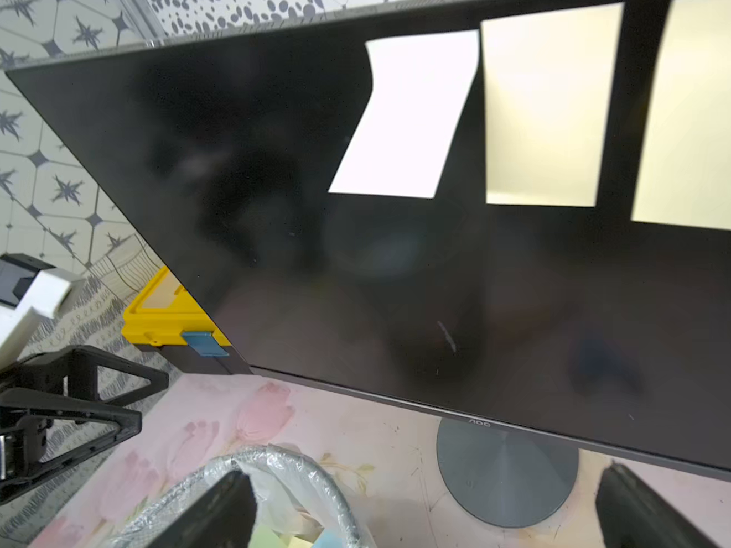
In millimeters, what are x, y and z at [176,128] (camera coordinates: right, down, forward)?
(-122, -90, 268)

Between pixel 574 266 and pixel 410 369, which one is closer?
pixel 574 266

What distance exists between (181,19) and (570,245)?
800mm

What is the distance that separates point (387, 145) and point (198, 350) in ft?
2.20

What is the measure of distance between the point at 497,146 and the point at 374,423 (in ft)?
1.79

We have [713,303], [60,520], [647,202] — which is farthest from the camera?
[60,520]

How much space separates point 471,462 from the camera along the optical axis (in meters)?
0.53

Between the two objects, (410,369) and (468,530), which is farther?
(468,530)

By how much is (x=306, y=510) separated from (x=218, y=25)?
0.71m

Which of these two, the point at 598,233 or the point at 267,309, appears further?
the point at 267,309

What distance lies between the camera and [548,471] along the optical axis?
18.76 inches

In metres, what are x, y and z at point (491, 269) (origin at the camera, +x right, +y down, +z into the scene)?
(0.083, -0.003, 0.233)

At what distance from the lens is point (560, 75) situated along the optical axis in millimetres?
145

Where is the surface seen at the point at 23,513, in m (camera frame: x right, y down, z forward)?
(-0.579, 0.386, 0.740)

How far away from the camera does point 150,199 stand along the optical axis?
33.9cm

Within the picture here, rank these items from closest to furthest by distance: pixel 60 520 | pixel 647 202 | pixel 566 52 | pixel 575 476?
1. pixel 566 52
2. pixel 647 202
3. pixel 575 476
4. pixel 60 520

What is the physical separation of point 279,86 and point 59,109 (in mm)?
196

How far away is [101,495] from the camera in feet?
2.41

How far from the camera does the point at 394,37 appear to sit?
0.551 ft

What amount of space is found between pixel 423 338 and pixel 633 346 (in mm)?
160

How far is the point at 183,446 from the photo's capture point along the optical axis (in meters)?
0.74

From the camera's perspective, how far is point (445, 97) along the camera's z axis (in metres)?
0.16

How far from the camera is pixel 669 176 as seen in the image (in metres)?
0.15
